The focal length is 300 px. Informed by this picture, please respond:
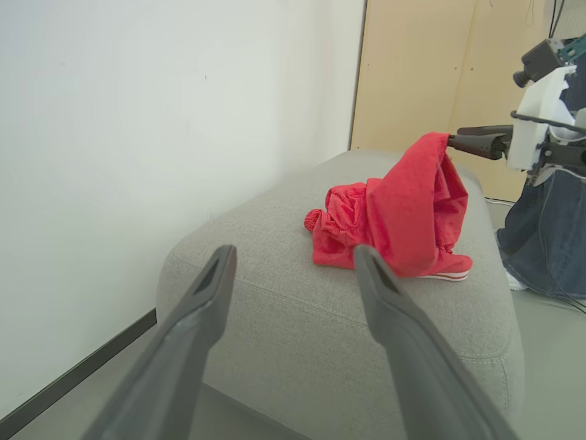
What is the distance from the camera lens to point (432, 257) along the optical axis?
0.325 m

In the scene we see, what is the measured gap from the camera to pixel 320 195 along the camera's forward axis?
2.056ft

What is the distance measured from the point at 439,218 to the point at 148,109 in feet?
1.932

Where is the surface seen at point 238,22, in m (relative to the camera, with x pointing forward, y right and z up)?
(0.776, -0.143, 0.523)

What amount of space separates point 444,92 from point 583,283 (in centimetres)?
112.7

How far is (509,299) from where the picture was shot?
39.9cm

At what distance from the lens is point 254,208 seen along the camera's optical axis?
58.8 cm

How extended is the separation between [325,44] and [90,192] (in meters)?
1.133

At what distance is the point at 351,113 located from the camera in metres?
1.764

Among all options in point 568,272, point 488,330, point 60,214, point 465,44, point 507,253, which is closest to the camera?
point 488,330

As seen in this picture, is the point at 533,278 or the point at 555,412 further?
the point at 533,278

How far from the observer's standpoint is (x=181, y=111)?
0.694 m

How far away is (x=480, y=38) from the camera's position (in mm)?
1412

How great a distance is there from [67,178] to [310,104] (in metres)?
0.989

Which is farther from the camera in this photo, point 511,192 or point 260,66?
point 511,192

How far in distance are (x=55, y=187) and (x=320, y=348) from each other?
50.2cm

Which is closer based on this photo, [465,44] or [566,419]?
[566,419]

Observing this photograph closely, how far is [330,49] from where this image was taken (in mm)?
1330

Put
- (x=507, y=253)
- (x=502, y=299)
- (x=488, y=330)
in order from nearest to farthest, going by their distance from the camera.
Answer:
(x=488, y=330), (x=502, y=299), (x=507, y=253)

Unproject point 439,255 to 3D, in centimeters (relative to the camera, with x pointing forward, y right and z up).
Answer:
(35.8, 17.7, -4.3)

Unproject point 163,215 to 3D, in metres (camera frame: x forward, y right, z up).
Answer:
(0.728, -0.312, 0.011)

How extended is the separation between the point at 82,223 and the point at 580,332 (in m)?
1.232

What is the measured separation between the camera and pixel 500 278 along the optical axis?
0.421m
